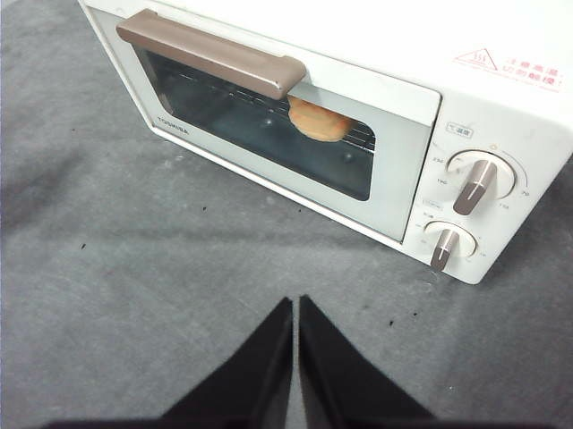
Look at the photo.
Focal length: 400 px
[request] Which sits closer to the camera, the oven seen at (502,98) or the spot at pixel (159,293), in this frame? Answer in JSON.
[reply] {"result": "oven seen at (502,98)"}
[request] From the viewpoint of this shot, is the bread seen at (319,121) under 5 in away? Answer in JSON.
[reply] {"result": false}
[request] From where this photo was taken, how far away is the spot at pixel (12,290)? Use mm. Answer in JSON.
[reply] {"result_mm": 384}
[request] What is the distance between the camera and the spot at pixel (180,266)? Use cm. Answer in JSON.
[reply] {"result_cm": 38.3}
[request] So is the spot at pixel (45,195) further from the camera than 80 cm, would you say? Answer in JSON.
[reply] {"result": false}
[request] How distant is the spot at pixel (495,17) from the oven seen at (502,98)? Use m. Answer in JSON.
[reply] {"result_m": 0.063}
